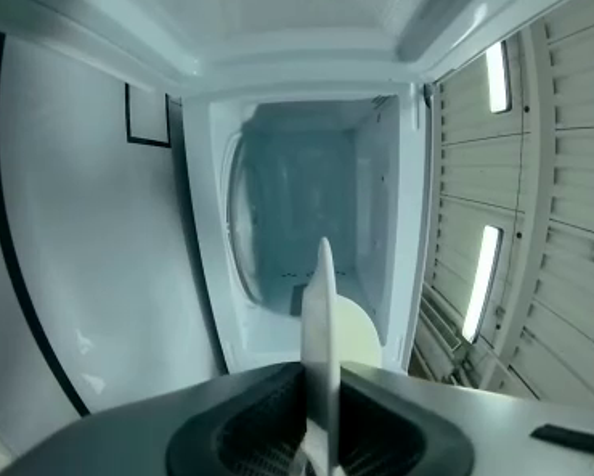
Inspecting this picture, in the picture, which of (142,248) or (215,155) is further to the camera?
(215,155)

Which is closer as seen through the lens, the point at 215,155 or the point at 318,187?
the point at 215,155

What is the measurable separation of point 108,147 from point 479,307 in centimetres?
270.9

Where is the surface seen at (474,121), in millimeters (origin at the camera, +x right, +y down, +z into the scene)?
(2059, -1388, 2296)

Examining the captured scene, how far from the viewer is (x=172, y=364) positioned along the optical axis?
0.659 feet

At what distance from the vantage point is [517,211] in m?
1.799

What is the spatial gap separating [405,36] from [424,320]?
157.01 inches

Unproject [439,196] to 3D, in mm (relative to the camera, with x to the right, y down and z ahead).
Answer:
(2144, -634, 3322)

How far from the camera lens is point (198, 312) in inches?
10.45

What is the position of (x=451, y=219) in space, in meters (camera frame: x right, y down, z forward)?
(2.165, -0.271, 3.033)

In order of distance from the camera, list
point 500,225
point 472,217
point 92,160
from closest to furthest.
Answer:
point 92,160 < point 500,225 < point 472,217

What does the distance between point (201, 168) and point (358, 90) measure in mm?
158

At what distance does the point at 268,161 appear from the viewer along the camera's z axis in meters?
0.459

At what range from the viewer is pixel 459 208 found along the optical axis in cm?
281.3

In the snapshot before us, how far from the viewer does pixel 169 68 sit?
0.459ft

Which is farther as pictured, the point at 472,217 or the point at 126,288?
the point at 472,217

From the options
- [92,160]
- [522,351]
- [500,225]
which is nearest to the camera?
[92,160]

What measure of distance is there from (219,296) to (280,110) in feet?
0.890

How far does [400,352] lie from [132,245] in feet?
0.995

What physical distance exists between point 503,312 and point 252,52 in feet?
9.817

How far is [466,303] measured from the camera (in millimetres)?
2693

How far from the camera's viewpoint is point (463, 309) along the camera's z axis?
276.5 cm

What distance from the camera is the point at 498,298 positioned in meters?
2.082
